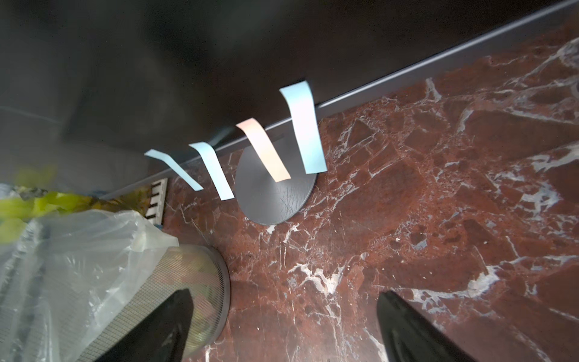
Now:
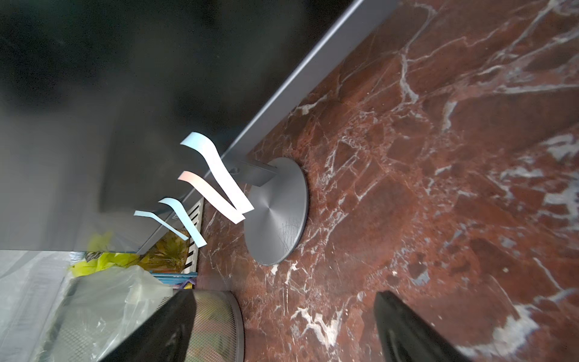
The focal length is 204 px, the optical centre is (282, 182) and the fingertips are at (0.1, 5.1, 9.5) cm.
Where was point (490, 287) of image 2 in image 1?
[472, 253]
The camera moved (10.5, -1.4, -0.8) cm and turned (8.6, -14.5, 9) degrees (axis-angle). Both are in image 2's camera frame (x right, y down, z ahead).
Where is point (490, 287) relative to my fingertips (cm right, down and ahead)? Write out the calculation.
Match in image 1: (472, 253)
Lens distortion: small
With the camera's turn undone = (472, 253) rotated by (-8.6, 14.5, -9) degrees = (642, 274)
Disparity in x = 642 − 490 = 152 px
Pixels from centre = 642 − 282 = 360 px
Depth = (focal length × move right − pixels from centre × move ahead) / disparity = (204 × 10.5 − 360 × (-0.8)) / 152 = (2142 − (-288)) / 152 = 2430 / 152 = 16.0 cm
Right of the camera ≈ 16.4 cm
Down from the camera ≈ 7.7 cm
Offset = (right, down, depth) − fingertips = (16.4, 7.7, 16.0) − (0.1, 5.1, 9.5) = (16.3, 2.6, 6.5) cm
Would closing now pinch that exact spot? no
